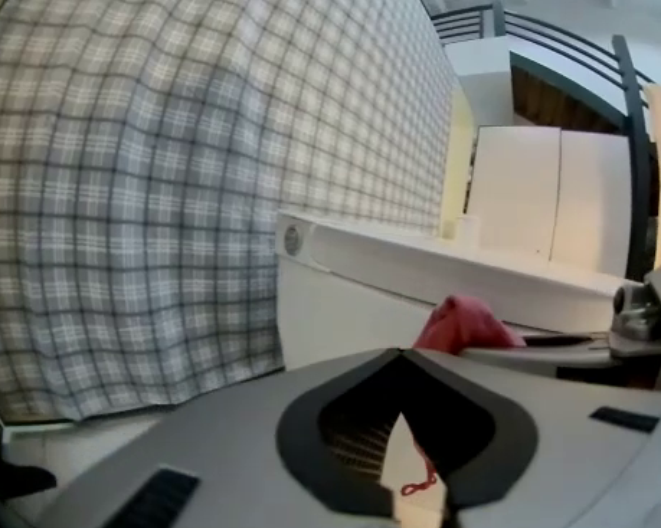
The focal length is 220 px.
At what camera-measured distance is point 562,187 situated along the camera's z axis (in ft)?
3.605

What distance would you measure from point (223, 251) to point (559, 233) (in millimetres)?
2212

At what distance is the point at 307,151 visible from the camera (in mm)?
526

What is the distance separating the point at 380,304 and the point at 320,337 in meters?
0.131

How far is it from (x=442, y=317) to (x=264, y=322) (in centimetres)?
48.9

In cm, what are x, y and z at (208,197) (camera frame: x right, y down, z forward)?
(-24.4, -12.2, 41.0)

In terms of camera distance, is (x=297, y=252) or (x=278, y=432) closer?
(x=278, y=432)

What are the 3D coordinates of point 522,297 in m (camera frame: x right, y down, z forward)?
(0.157, 0.033, 0.136)

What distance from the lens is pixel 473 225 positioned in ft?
3.979

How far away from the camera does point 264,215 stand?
497 mm

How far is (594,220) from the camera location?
36.00 inches

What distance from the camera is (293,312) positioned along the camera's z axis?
37.1cm

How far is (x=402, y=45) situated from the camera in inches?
24.78

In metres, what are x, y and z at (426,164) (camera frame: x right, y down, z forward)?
(0.506, -0.548, 1.022)

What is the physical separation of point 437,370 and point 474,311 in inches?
2.71

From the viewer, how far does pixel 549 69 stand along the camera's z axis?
3.301 ft

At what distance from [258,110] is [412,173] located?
29.99 inches

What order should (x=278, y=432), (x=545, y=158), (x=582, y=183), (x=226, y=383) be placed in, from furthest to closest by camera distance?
(x=545, y=158)
(x=582, y=183)
(x=226, y=383)
(x=278, y=432)

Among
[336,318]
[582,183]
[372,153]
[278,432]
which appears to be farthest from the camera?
[582,183]

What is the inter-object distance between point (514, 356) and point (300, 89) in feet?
2.084

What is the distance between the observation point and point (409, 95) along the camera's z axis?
0.762 m

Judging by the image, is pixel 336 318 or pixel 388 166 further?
pixel 388 166

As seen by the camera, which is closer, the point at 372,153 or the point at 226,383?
the point at 226,383
